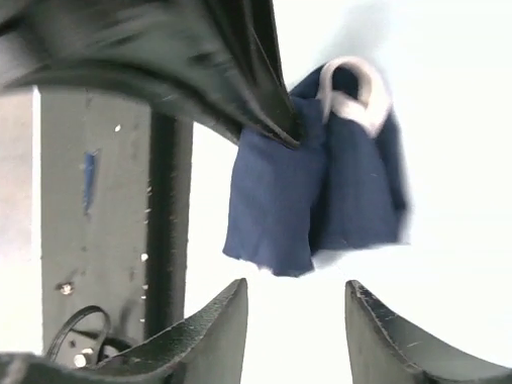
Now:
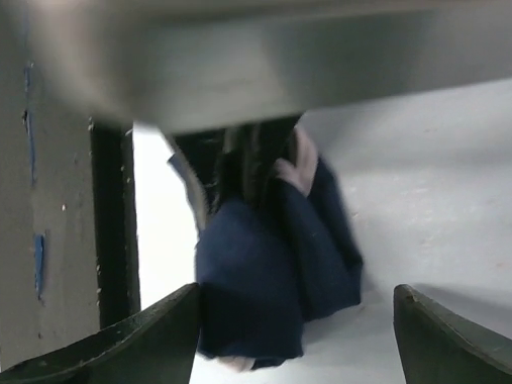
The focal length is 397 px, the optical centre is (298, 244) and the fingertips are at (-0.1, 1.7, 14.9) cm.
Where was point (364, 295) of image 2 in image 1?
[402, 236]
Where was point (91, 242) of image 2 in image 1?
[144, 164]
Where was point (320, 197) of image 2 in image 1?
[385, 143]
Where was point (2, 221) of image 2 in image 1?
[52, 139]
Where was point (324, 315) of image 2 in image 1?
[357, 245]
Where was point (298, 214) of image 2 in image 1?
[358, 154]
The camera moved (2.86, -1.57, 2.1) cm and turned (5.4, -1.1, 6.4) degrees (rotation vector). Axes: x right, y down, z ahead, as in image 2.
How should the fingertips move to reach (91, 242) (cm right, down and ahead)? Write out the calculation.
Match in image 1: (144, 164)
Lens distortion: small
Corrected for the turn = (144, 164) rotated by (-5.4, 1.1, -6.4) degrees = (149, 219)
Disparity in x = 149 − 91 = 58 px
Pixels from centre = 149 − 298 = -149 px
Depth = (focal length × move right − pixels from centre × move ahead) / disparity = (397 × 2.86 − (-149) × 2.1) / 58 = (1135.42 − (-312.9)) / 58 = 1448.32 / 58 = 25.0 cm
Right of the camera ≈ -13.2 cm
Down from the camera ≈ -0.1 cm
From the fingertips = (right, down, depth) − fingertips = (-13.2, -0.1, 25.0) − (-0.1, 1.7, 14.9) = (-13.1, -1.8, 10.1) cm
Between the fingers? no
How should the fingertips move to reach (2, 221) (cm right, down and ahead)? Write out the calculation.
Match in image 1: (52, 139)
Lens distortion: small
Corrected for the turn = (52, 139) rotated by (-5.4, 1.1, -6.4) degrees = (59, 206)
Disparity in x = 59 − 2 = 57 px
Pixels from centre = 59 − 298 = -239 px
Depth = (focal length × move right − pixels from centre × move ahead) / disparity = (397 × 2.86 − (-239) × 2.1) / 57 = (1135.42 − (-501.9)) / 57 = 1637.32 / 57 = 28.7 cm
Right of the camera ≈ -21.7 cm
Down from the camera ≈ -1.7 cm
From the fingertips = (right, down, depth) − fingertips = (-21.7, -1.7, 28.7) − (-0.1, 1.7, 14.9) = (-21.6, -3.4, 13.8) cm
Between the fingers? no
